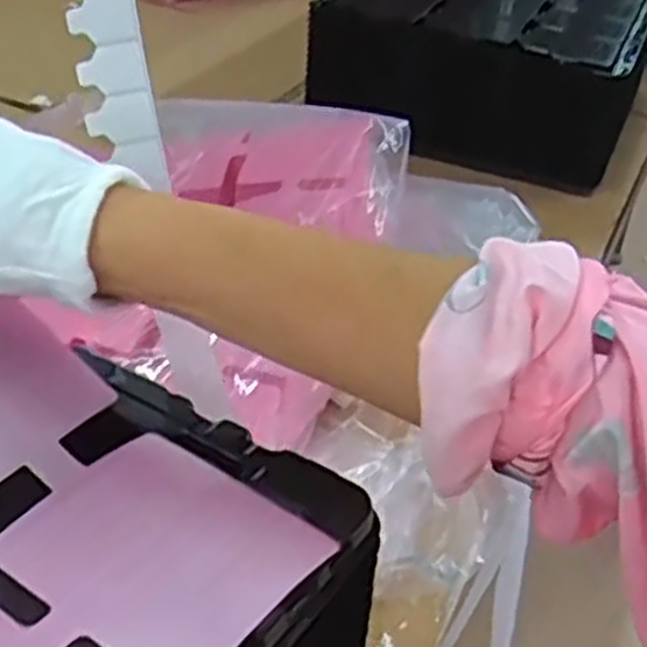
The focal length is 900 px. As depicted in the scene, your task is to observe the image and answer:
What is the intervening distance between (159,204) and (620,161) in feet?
2.62

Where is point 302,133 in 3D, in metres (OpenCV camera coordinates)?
(-0.016, -0.142, 0.677)

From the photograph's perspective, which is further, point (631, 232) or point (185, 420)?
point (631, 232)

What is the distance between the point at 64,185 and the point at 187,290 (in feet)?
0.17

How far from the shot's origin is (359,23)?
96.2cm

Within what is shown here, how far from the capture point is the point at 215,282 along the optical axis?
0.30 metres

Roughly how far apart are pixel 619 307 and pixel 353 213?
352 mm

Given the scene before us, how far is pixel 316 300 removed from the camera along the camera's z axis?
0.984ft

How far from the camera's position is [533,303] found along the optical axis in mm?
279

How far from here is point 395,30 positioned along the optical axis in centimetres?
96.0

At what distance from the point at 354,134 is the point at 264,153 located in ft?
0.24

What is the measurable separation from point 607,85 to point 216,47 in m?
0.62

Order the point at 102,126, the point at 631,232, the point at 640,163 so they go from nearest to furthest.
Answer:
the point at 102,126, the point at 640,163, the point at 631,232

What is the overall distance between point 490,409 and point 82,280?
0.447 feet

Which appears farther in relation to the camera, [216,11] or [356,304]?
[216,11]

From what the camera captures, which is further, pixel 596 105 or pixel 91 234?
pixel 596 105

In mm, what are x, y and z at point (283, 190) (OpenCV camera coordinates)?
(-28, -94, 636)

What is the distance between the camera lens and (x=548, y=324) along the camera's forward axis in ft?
0.92

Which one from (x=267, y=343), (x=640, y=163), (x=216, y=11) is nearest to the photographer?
(x=267, y=343)

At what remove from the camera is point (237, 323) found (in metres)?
0.31

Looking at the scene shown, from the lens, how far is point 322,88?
988 millimetres

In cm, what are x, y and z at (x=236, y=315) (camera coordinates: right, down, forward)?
(-2.9, -0.3, 30.5)

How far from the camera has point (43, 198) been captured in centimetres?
29.1
